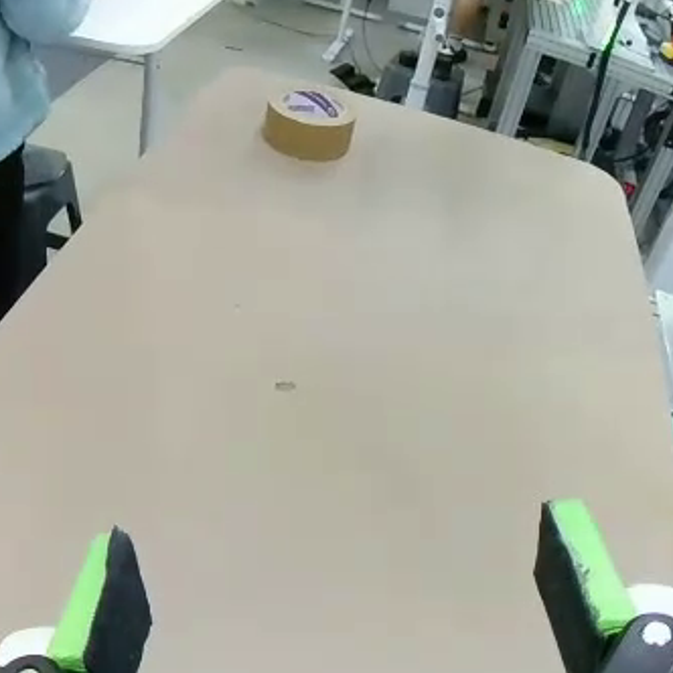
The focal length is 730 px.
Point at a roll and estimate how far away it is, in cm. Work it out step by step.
Pixel: (309, 124)
Endpoints: (266, 114), (351, 133)
Apparent size = sqrt((351 - 266)^2 + (133 - 114)^2) = 87 px
Physical size ≈ 10.3 cm
Depth = focal length * physical size / apparent size = 730 * 10.3 / 87 = 86.4 cm
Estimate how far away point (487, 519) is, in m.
0.512
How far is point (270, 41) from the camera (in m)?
3.389
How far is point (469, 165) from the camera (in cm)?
91.5
